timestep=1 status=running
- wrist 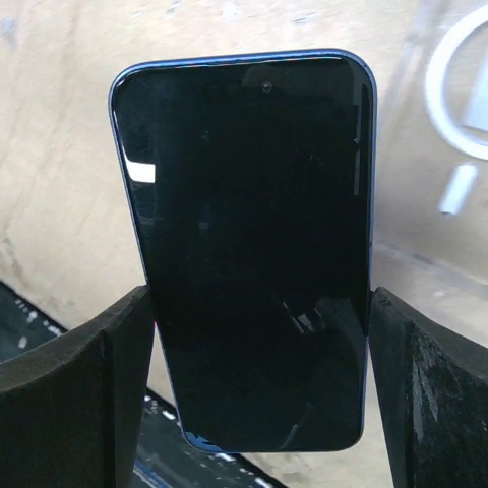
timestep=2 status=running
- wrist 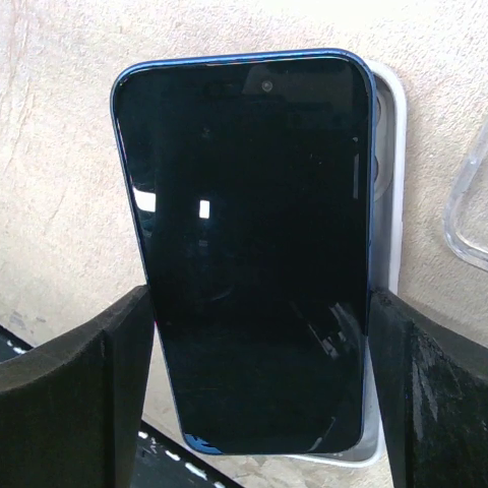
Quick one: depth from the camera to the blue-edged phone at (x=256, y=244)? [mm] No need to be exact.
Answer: 134
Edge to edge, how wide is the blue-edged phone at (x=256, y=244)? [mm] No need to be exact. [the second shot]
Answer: 84
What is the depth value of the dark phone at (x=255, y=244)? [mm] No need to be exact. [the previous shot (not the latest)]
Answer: 133
